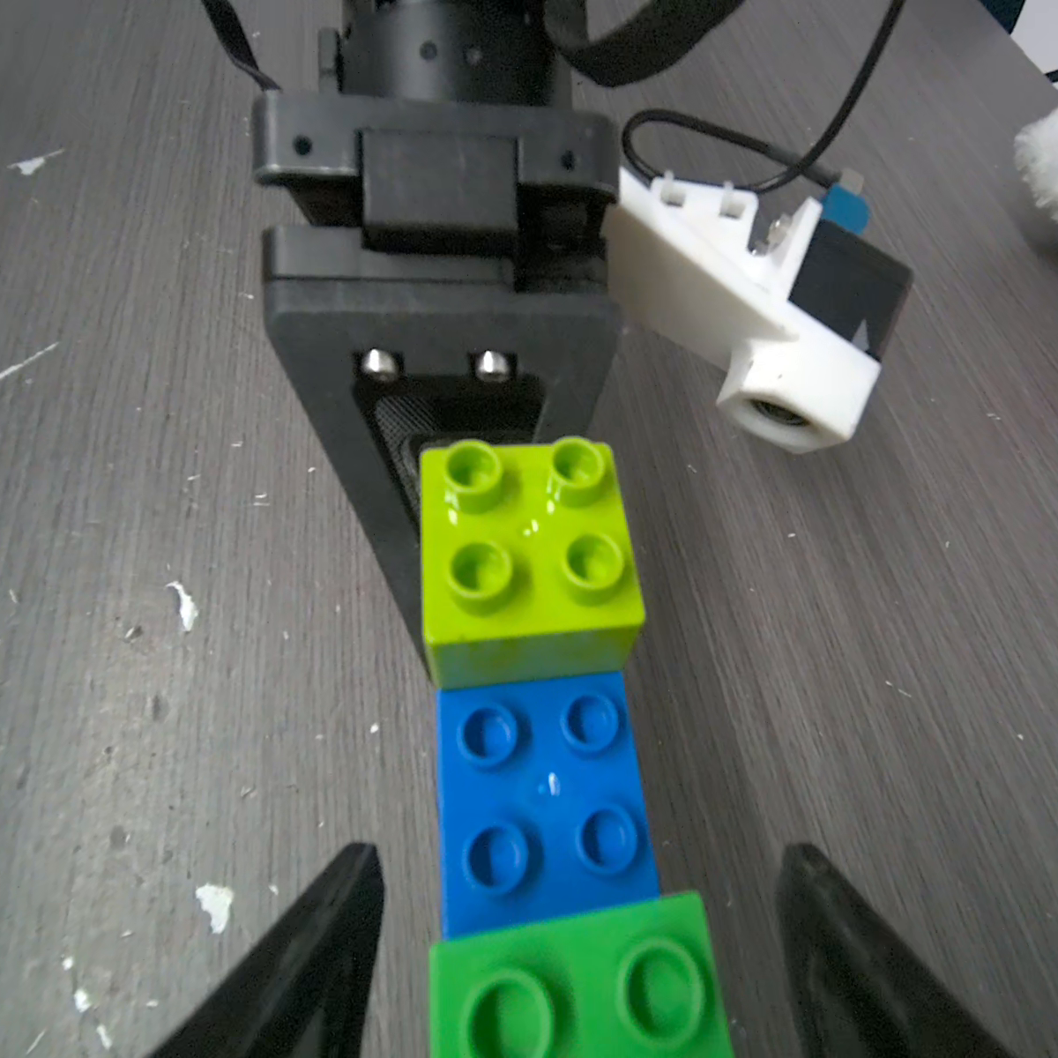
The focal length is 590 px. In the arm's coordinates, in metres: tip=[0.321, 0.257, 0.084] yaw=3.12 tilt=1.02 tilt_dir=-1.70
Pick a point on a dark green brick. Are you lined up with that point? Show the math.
Dark green brick: at (576, 989)
Going straight down, the gripper lands at: (601, 871)
Gap right in the image: about -0.008 m
Gap up in the image: about -0.012 m
Image right, in the arm's axes = (cos(yaw), sin(yaw)) = (cos(3.12), sin(3.12)) = (-1.000, 0.022)
Image up, in the arm's axes = (-sin(yaw), cos(yaw)) = (-0.022, -1.000)
Move = gap right * image right + gap up * image up = -0.008 * (-1.000, 0.022) + (-0.012) * (-0.022, -1.000) = (0.008, 0.012) m
Target = tip + move = (0.321, 0.257) + (0.008, 0.012) = (0.329, 0.269) m
Length of the move = sqrt(0.008^2 + 0.012^2) = 0.014 m
Lined up (within 0.02 m)? 0.014 < 0.02, so yes
